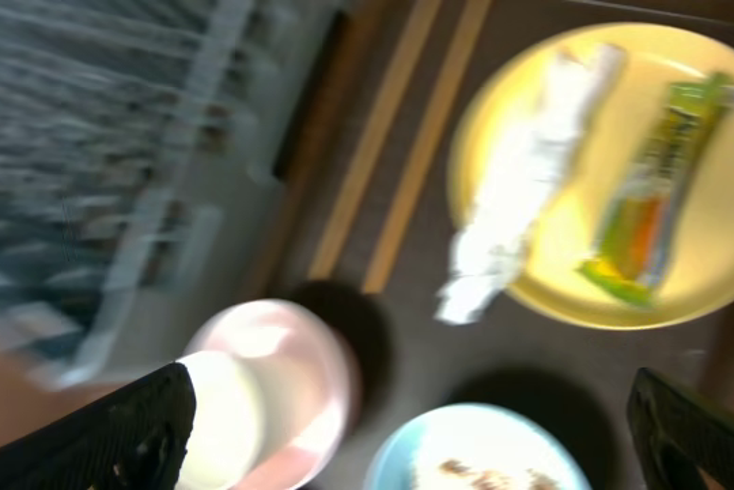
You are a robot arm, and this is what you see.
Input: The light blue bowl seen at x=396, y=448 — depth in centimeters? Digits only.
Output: 25.0
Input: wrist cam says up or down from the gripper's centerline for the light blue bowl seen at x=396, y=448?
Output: down
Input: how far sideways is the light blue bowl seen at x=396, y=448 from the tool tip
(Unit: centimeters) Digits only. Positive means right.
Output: -0.6
